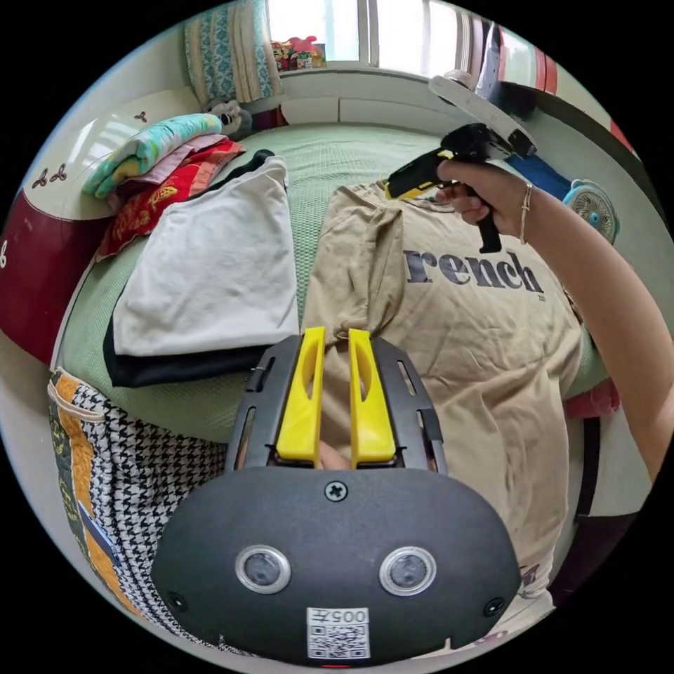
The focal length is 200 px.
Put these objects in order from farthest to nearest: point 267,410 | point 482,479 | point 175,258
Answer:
point 175,258
point 482,479
point 267,410

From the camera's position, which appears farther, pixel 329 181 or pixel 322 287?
pixel 329 181

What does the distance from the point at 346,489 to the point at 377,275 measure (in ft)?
0.888

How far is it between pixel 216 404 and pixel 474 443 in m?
0.327

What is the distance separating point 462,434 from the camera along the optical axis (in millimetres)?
194

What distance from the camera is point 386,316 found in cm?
25.6

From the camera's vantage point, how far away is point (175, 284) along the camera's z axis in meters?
0.202

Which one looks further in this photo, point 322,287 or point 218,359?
point 322,287

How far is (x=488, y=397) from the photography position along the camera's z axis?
0.206m

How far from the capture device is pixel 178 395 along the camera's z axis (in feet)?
0.697

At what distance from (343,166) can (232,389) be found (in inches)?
23.32

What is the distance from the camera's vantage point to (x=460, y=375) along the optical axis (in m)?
0.224

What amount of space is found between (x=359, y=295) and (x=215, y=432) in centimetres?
28.2

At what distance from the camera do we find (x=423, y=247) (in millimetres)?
301

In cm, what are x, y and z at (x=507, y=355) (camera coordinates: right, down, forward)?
(24.3, 2.0, 22.3)

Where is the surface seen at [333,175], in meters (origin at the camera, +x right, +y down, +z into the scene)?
(-0.017, -0.416, 0.390)

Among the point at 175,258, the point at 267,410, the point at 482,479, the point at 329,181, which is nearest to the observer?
the point at 267,410

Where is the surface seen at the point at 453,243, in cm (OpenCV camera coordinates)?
(21.4, -18.4, 30.8)

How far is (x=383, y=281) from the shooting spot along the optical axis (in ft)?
0.887

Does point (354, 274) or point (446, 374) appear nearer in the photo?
point (446, 374)

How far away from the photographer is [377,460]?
63 mm

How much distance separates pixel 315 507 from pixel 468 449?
23.0cm

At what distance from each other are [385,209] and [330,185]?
16.0cm
